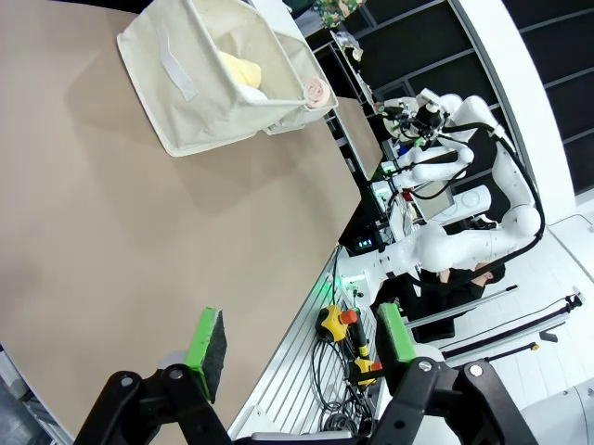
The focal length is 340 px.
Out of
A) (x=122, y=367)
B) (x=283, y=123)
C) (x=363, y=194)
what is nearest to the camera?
(x=122, y=367)

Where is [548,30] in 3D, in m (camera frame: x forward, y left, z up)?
(2.981, -3.361, 2.642)

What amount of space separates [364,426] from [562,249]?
4056 millimetres

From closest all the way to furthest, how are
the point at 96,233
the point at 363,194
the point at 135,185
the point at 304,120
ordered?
the point at 96,233 < the point at 135,185 < the point at 304,120 < the point at 363,194

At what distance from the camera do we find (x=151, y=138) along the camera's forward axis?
1.326ft

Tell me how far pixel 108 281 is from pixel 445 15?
5.05 metres

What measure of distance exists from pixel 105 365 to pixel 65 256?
104 mm

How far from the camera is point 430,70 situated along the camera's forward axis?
4108mm

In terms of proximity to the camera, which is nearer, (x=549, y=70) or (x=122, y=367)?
(x=122, y=367)

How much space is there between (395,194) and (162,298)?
6.586ft

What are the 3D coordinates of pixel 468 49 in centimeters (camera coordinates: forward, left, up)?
(374.4, -236.2, 245.0)

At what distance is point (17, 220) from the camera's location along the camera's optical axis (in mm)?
218

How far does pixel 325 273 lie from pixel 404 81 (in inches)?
164.62

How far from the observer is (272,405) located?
616 millimetres

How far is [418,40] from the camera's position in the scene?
13.074ft

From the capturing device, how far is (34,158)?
0.811ft

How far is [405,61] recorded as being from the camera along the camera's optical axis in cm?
418.6

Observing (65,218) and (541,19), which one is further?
(541,19)

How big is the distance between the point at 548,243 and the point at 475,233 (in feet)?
12.92

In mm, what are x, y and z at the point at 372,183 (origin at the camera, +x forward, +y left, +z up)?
(2138, -496, 291)

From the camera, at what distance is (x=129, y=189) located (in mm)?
347

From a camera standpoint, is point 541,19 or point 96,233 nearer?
point 96,233

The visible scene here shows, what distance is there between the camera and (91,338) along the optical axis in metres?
0.25
